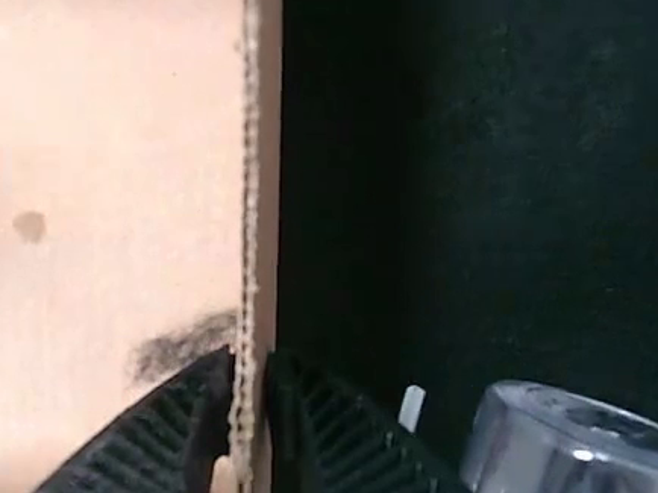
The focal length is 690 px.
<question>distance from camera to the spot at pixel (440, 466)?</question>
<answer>roughly 10.1 cm</answer>
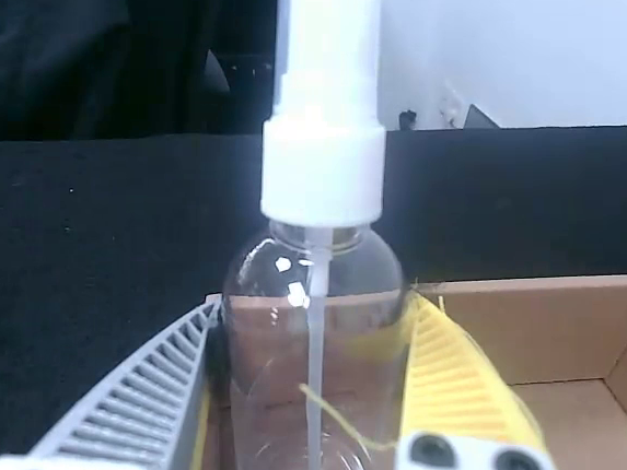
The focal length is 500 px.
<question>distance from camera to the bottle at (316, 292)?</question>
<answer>roughly 9.8 cm</answer>
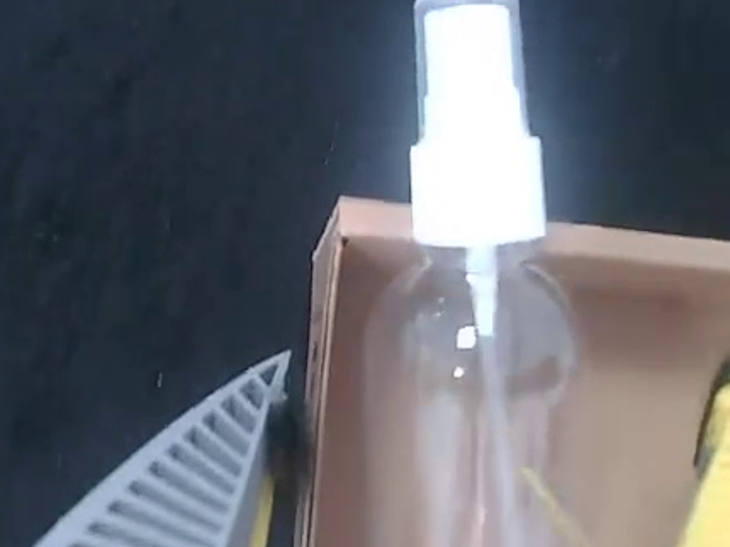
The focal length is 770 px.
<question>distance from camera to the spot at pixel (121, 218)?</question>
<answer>roughly 18.3 cm</answer>
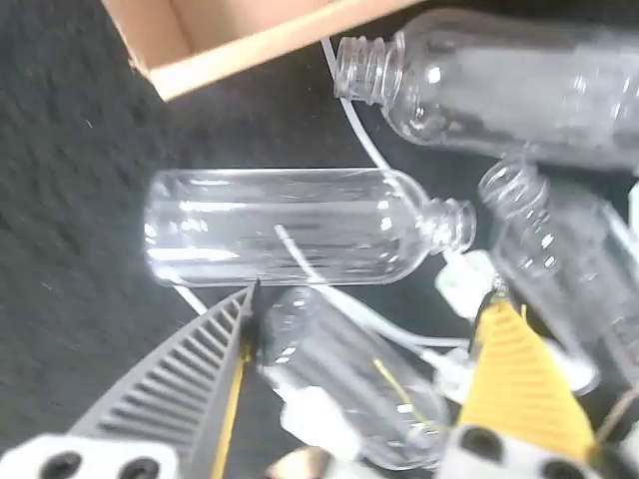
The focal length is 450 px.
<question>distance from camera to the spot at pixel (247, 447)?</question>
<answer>roughly 23.8 cm</answer>
